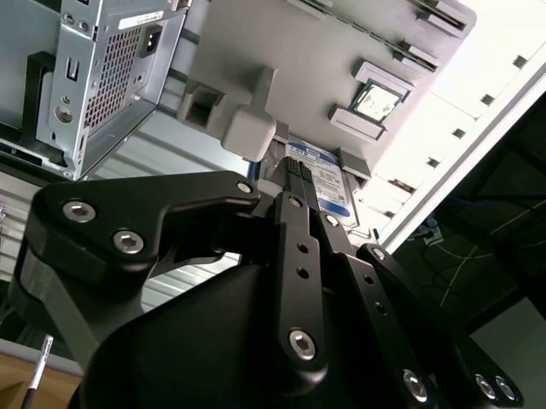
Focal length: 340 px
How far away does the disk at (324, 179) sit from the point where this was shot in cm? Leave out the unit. 30.5
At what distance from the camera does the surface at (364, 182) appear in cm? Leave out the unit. 34.0
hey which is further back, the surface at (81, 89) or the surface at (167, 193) surface at (81, 89)
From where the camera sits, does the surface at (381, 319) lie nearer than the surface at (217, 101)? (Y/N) Y.
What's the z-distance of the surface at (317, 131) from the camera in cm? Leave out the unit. 35.4
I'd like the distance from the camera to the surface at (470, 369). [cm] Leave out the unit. 8.3
